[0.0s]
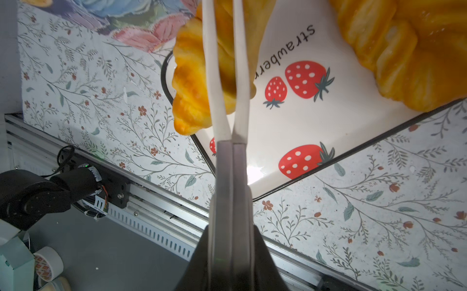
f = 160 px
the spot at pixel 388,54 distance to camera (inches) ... 7
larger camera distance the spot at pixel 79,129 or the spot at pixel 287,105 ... spot at pixel 79,129
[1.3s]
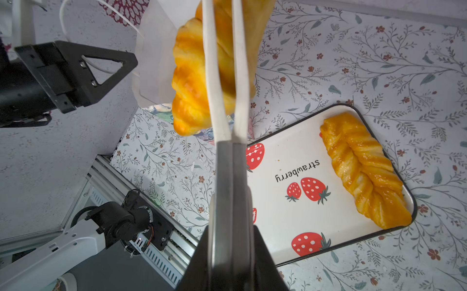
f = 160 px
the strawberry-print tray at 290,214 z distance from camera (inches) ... 15
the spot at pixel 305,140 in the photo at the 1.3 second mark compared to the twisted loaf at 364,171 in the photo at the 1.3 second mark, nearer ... twisted loaf at 364,171 in the photo at the 1.3 second mark
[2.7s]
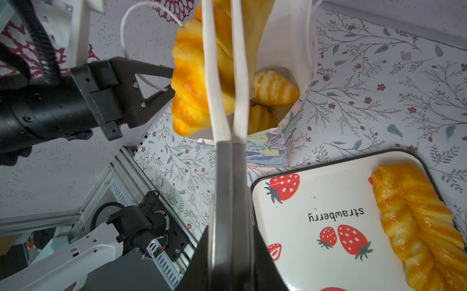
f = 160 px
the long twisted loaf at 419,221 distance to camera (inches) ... 11
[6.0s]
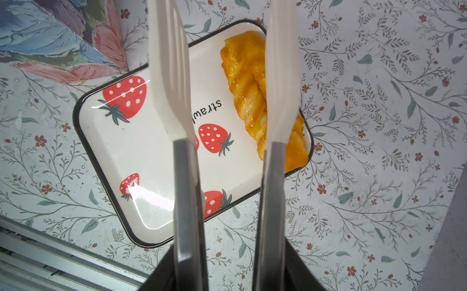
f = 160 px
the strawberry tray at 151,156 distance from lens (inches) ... 11
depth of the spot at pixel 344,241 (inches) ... 12
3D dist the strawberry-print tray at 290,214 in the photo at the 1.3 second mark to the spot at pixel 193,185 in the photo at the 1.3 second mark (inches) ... 11
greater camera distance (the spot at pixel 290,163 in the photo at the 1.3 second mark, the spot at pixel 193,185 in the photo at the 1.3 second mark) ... spot at pixel 193,185 in the photo at the 1.3 second mark
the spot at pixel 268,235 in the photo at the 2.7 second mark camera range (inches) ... 15
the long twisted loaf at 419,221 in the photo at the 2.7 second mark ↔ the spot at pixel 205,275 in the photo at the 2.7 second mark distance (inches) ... 16
